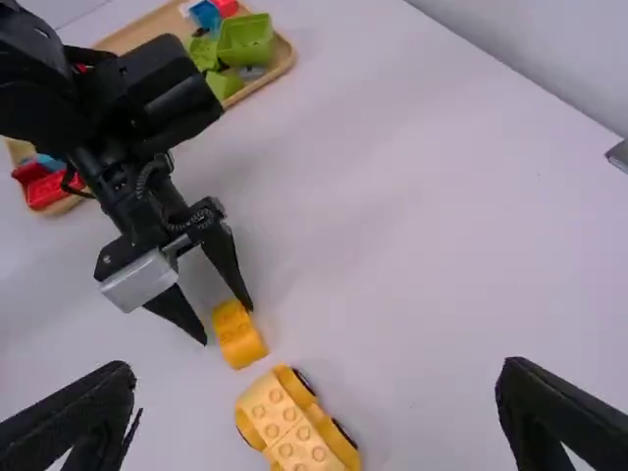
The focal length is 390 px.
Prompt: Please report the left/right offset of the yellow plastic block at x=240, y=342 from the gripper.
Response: 0.06 meters left

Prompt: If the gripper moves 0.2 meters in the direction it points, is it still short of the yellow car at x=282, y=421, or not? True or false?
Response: false

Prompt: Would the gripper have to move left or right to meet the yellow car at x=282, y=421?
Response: left

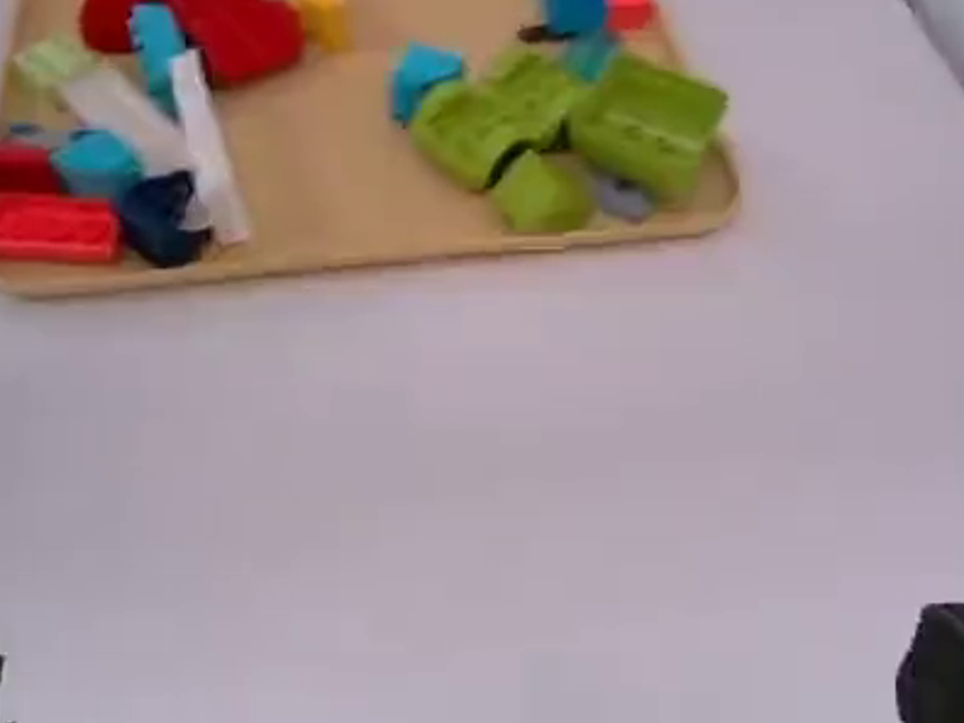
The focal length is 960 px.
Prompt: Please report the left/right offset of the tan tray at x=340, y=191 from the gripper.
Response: 0.06 meters left

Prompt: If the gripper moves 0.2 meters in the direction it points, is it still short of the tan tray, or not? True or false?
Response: true

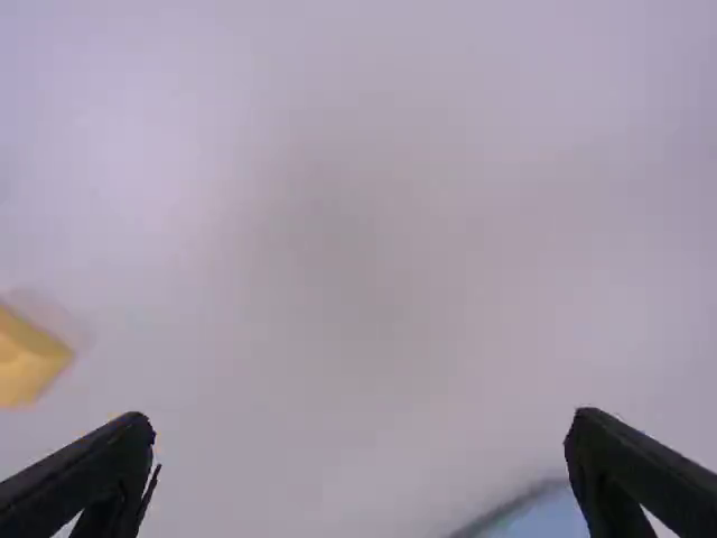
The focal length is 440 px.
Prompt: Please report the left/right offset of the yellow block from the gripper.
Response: 0.15 meters left

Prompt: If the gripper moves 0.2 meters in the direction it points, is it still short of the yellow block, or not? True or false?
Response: false

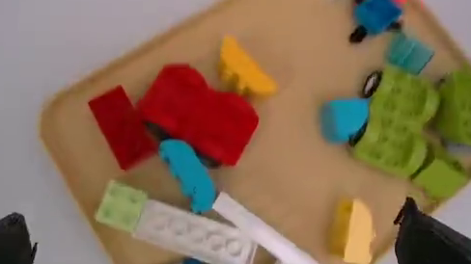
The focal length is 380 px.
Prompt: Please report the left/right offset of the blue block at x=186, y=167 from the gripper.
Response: 0.02 meters left

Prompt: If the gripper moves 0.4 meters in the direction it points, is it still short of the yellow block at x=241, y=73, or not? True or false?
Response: false

